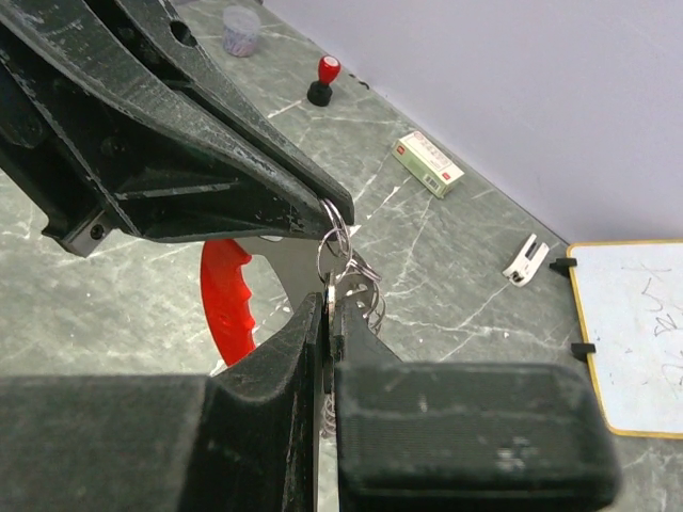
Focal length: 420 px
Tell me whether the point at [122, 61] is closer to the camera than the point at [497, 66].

Yes

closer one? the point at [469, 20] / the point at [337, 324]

point at [337, 324]

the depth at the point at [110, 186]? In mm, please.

144

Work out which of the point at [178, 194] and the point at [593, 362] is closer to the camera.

point at [178, 194]

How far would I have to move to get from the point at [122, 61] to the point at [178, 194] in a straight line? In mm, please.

53

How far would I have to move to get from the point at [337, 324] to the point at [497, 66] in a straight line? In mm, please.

679

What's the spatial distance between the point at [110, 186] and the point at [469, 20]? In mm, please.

663

